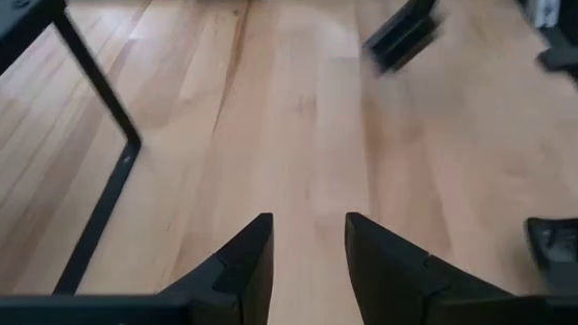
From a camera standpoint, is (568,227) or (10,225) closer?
(568,227)

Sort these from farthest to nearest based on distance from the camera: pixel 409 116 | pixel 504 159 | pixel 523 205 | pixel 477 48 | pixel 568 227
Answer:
1. pixel 477 48
2. pixel 409 116
3. pixel 504 159
4. pixel 523 205
5. pixel 568 227

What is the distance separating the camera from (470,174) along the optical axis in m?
0.264

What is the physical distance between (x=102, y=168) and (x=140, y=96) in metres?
0.093

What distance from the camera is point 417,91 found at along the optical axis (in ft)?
1.077

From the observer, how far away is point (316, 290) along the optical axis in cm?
21.3

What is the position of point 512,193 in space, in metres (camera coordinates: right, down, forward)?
(0.166, 0.023, 0.252)

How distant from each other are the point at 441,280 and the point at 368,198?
0.195 meters

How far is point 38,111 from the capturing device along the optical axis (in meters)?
0.336

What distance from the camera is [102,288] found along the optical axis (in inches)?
8.62

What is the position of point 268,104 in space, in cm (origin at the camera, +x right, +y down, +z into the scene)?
(-2.0, -5.5, 32.5)

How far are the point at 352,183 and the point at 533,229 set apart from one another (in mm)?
118

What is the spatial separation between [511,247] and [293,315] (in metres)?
0.152

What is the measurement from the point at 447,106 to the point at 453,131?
0.105 ft

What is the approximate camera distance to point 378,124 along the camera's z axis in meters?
0.302

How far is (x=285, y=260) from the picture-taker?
0.740ft

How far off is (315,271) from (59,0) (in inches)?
9.01

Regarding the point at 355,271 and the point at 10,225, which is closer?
the point at 355,271

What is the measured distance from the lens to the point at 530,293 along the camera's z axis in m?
0.206

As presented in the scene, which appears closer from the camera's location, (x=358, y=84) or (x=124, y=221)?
(x=124, y=221)

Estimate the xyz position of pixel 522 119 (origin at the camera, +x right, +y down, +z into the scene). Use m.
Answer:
(0.204, -0.038, 0.299)

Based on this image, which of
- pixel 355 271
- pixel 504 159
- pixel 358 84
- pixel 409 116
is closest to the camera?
pixel 355 271

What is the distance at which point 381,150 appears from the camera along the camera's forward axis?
0.283 metres
